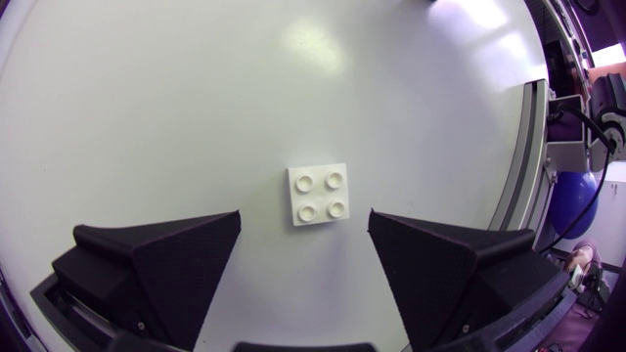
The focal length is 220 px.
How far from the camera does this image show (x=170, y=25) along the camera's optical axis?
0.403 ft

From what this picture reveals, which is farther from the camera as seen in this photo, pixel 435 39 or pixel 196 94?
pixel 435 39

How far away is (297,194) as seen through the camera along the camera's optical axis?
12.5cm

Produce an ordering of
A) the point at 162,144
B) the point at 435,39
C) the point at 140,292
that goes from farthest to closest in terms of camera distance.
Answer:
the point at 435,39, the point at 162,144, the point at 140,292

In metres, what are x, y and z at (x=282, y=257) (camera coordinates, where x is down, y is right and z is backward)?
(0.064, -0.013, -0.134)

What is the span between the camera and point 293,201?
125mm

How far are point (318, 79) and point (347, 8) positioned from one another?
0.068m

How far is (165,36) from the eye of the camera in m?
0.123

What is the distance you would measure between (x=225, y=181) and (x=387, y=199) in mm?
107

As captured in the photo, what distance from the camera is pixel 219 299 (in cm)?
12.9

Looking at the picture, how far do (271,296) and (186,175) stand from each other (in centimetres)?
10.1

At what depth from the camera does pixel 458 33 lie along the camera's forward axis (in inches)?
5.94

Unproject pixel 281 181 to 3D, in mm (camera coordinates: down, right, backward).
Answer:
(13, -13, -134)

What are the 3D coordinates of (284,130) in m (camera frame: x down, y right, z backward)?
(-0.017, -0.011, -0.134)

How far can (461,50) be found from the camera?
0.151 m

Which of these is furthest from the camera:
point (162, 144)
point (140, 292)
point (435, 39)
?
point (435, 39)

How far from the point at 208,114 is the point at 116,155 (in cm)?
8.1

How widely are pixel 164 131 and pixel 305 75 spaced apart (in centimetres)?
9.9

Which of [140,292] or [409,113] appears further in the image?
[409,113]

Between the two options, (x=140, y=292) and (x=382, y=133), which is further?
(x=382, y=133)

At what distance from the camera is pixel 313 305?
5.40 inches

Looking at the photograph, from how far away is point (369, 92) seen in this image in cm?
14.0

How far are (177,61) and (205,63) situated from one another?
2.3 centimetres
